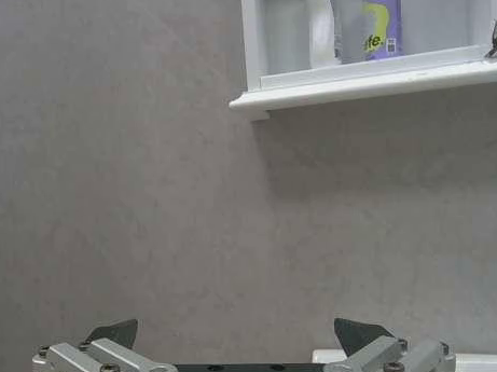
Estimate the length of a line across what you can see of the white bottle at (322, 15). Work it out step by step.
True size ≈ 3.4 cm
Edges: (310, 16), (337, 15)
Size in the image = sqrt((337 - 310)^2 + (16 - 15)^2) = 27 px
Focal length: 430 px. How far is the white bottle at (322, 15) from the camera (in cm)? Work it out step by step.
Distance = focal length * true size / size in the image = 430 * 3.4 / 27 = 54.1 cm
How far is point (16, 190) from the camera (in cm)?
80.8
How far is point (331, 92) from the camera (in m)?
0.50
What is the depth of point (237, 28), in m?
0.64
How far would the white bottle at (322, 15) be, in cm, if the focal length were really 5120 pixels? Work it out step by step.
Distance = focal length * true size / size in the image = 5120 * 3.4 / 27 = 644.7 cm
